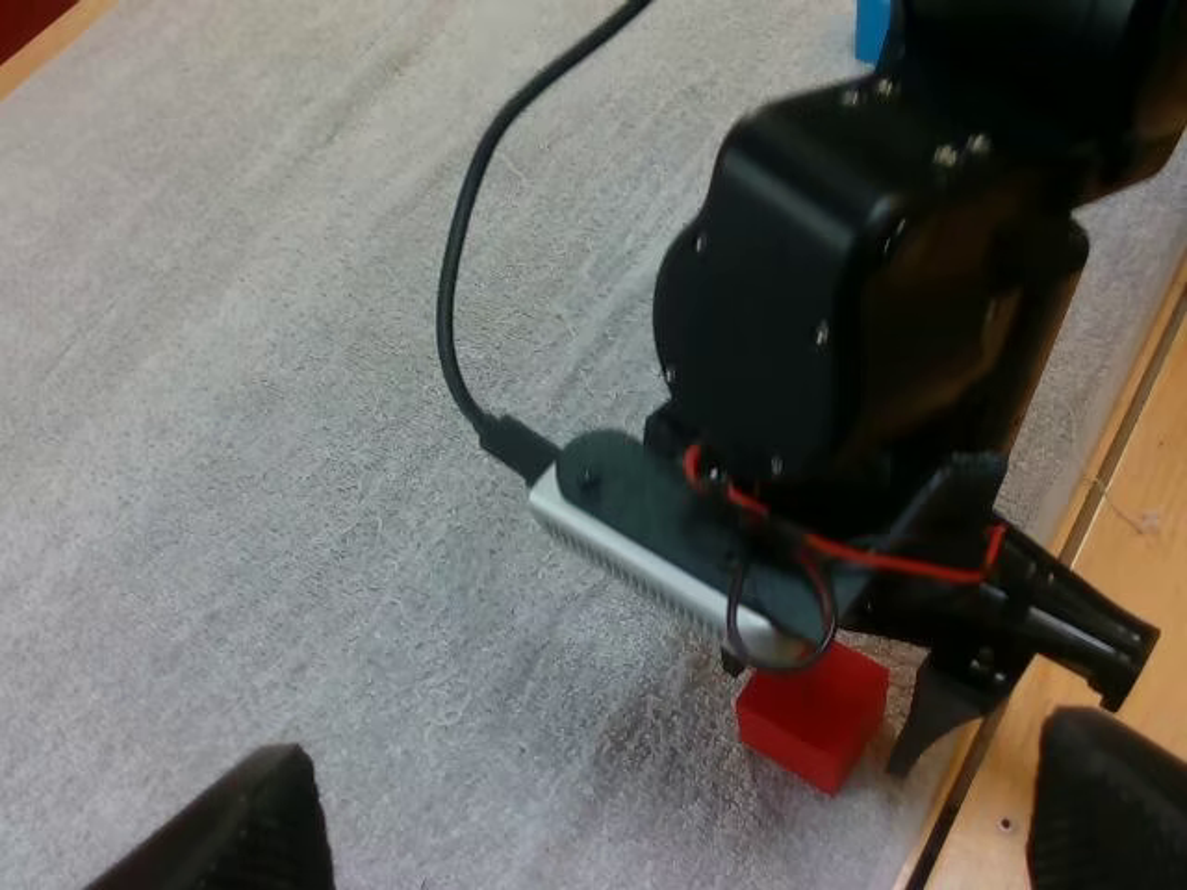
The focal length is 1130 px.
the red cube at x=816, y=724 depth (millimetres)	378
